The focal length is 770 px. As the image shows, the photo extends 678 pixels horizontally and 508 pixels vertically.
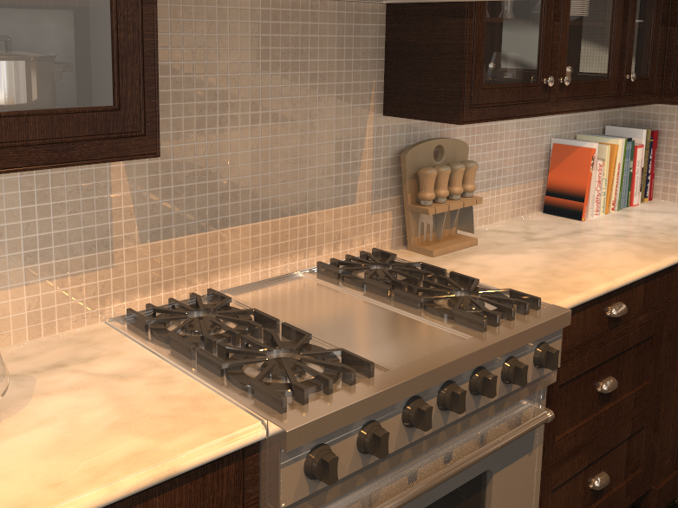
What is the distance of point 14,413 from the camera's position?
1391 millimetres

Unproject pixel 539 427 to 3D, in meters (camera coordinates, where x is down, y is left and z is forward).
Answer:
(0.44, -0.52, 2.05)

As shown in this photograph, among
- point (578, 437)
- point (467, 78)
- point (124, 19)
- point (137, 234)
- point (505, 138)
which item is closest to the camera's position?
point (124, 19)

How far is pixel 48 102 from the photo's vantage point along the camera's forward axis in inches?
51.4

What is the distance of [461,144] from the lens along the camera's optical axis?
2485 millimetres

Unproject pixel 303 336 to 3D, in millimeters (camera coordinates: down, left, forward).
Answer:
(175, 75, 1666)

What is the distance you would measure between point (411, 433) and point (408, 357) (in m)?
0.15

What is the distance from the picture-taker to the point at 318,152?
215 cm

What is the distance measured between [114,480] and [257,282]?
919 mm

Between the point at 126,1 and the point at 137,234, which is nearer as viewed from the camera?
the point at 126,1

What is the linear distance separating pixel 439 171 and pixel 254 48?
731 mm

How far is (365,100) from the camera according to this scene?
7.32 ft

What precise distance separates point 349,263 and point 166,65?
2.54ft

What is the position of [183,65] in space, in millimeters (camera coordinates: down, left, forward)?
(-450, 373, 1792)

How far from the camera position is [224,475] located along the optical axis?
4.47ft

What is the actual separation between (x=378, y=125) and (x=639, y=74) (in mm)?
1100

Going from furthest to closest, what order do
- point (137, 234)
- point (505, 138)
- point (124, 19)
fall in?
1. point (505, 138)
2. point (137, 234)
3. point (124, 19)

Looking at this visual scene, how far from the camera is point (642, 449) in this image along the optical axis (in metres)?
2.60

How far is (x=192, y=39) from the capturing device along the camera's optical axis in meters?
1.79

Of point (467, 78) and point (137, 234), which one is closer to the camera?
point (137, 234)

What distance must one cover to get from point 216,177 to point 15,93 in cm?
71

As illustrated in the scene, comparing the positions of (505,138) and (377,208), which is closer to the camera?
(377,208)

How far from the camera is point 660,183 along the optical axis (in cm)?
325
